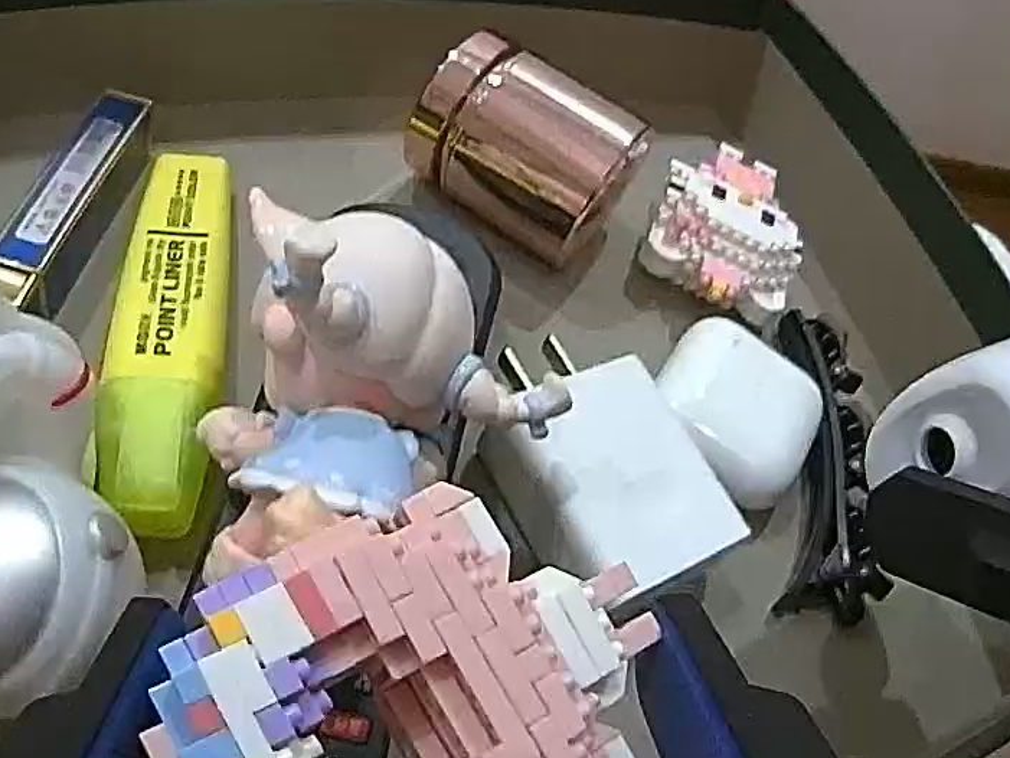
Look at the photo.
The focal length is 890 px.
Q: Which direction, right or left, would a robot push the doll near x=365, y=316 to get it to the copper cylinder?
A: right
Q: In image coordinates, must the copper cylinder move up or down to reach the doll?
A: down
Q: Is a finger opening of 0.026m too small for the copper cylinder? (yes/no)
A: yes
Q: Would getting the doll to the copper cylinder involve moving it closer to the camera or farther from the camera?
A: farther
